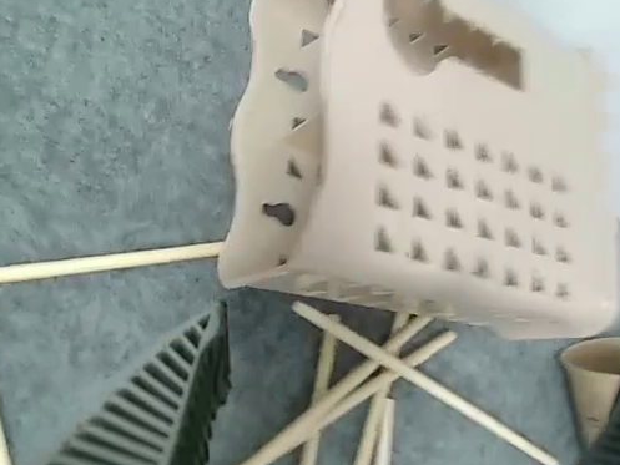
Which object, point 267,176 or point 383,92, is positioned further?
point 267,176

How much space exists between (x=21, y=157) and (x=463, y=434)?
23.9 cm

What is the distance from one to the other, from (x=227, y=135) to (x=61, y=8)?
0.08 m

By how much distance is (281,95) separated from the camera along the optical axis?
0.880ft

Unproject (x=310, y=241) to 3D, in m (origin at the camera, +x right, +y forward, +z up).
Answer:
(0.000, 0.175, -0.003)

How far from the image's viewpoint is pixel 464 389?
11.46 inches

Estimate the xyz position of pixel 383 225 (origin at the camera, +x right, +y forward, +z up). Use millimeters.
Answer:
(24, 189, 2)

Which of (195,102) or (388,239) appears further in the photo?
(195,102)

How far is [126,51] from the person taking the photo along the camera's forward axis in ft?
0.80

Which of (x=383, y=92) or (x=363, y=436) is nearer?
(x=383, y=92)

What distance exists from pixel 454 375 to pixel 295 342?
9.3cm

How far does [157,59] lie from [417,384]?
0.20 metres

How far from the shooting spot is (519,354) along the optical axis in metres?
0.32

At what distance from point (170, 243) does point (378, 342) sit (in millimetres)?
111

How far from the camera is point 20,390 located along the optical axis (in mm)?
195

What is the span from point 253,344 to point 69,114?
0.398 ft

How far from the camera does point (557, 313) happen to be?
233 mm

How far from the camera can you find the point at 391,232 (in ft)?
0.62

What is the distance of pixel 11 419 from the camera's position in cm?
19.1

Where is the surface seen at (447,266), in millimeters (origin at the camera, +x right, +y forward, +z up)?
(49, 203, -12)

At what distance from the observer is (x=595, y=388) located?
0.31m
